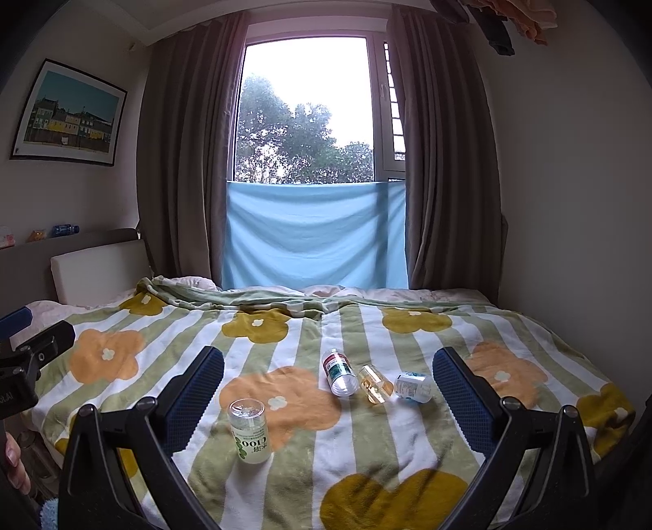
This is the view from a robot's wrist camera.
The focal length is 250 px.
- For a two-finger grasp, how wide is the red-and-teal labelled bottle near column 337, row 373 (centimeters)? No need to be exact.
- About 6 cm across.
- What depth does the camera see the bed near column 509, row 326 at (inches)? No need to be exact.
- 25 in, roughly.
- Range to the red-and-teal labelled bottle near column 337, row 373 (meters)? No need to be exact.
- Close to 0.51 m.
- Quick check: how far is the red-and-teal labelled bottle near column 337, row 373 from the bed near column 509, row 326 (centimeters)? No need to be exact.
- Looks like 59 cm.
